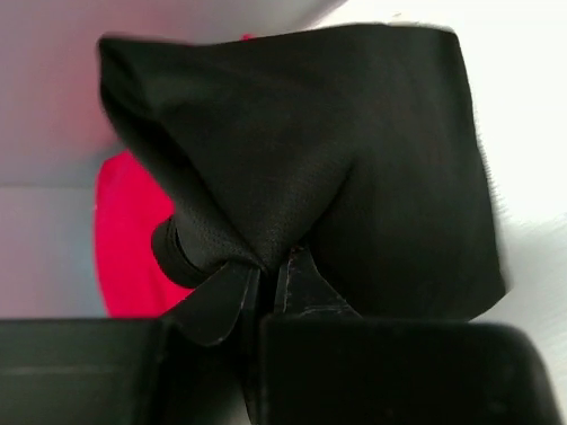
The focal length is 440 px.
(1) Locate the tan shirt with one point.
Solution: I don't see the tan shirt anywhere in the frame.
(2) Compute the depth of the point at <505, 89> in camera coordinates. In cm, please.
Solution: approx. 29.3 cm
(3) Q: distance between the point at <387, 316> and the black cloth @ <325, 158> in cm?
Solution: approx. 6.9 cm
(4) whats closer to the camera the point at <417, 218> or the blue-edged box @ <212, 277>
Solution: I can't spot any blue-edged box.
